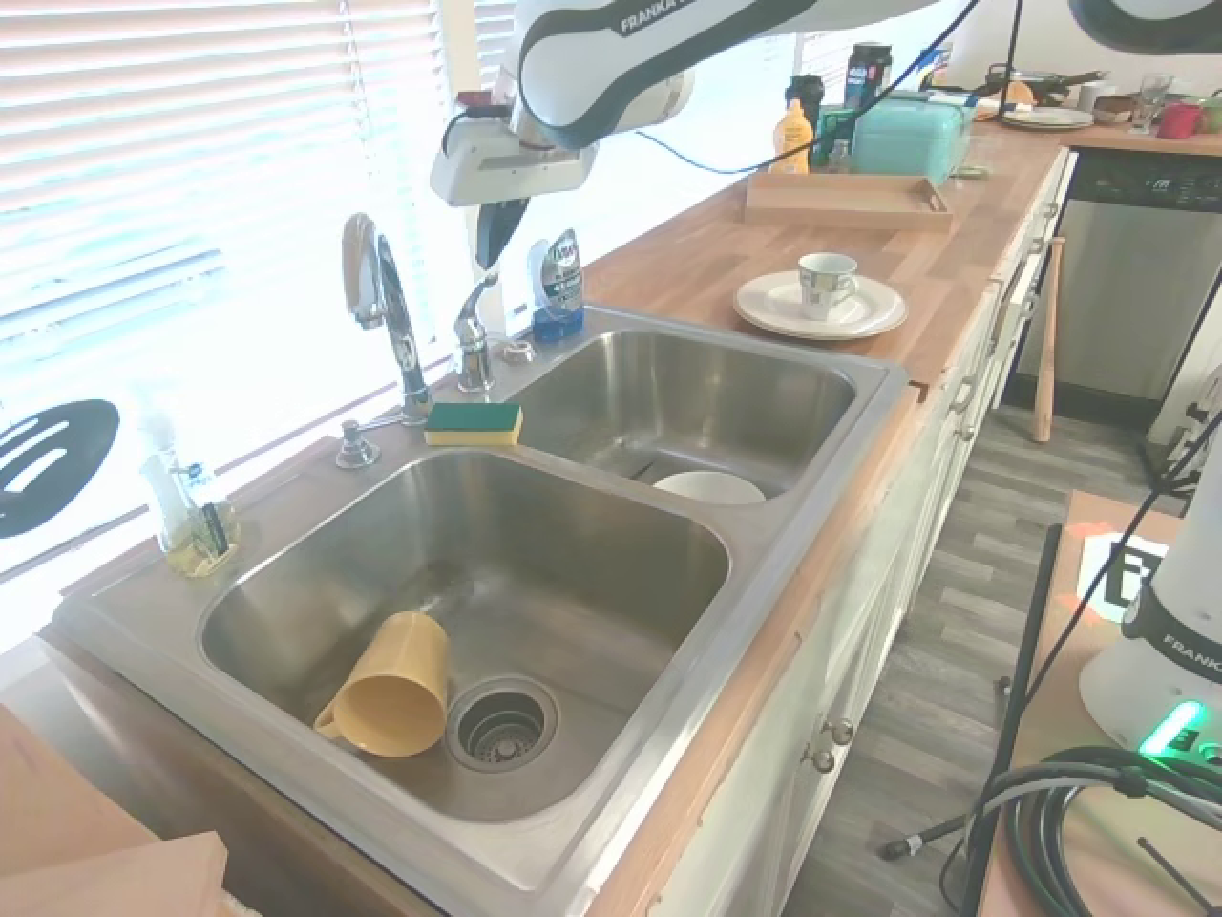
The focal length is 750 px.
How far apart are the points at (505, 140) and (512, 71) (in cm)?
6.0
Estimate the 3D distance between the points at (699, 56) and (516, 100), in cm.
22.7
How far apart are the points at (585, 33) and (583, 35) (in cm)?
0.2
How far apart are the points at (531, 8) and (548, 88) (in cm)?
12.9
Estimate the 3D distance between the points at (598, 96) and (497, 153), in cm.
18.7
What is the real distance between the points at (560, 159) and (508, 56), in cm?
12.9
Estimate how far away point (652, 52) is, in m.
0.549
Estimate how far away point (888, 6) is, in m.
0.525
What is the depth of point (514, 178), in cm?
77.4
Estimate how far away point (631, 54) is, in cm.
55.5
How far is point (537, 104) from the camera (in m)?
0.596
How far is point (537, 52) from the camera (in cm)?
57.9
